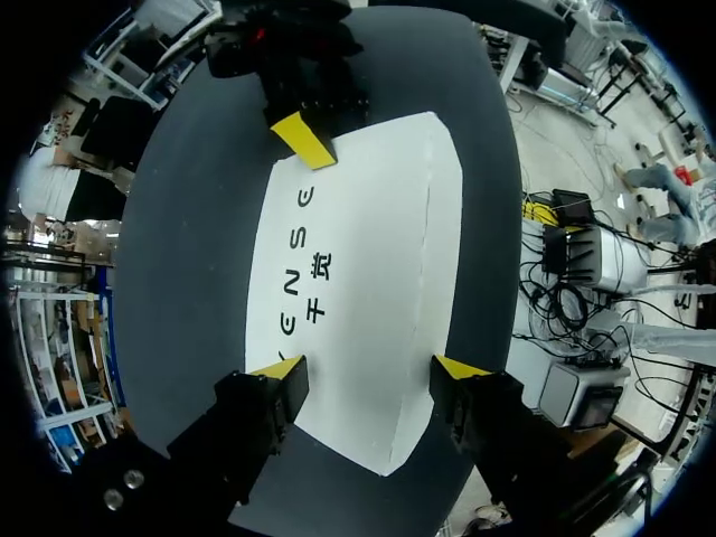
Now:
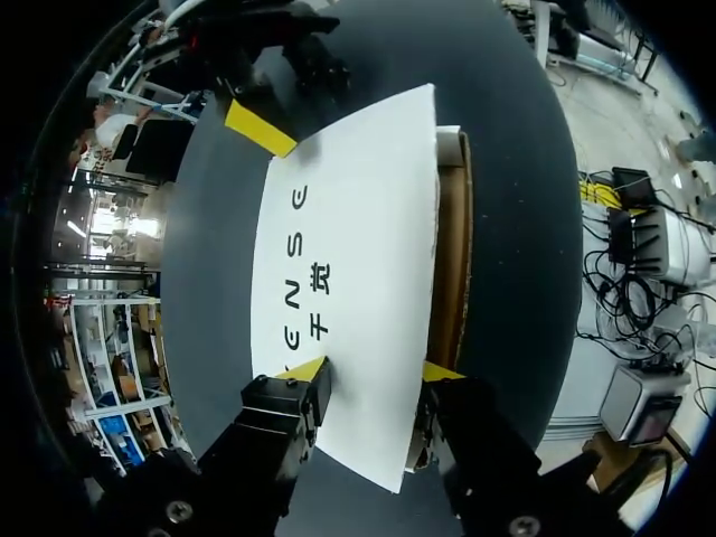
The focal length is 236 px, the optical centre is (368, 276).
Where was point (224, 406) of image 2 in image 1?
[193, 406]
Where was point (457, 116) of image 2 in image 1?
hidden
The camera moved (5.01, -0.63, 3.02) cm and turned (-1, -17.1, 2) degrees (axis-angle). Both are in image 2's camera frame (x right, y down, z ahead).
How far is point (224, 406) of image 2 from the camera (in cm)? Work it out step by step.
In image 1: (193, 406)
Lens distortion: too large to triangulate
Estimated depth ≈ 26.4 cm
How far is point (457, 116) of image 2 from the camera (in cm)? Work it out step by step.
In image 1: hidden, so can't triangulate
Estimated depth ≈ 13.9 cm
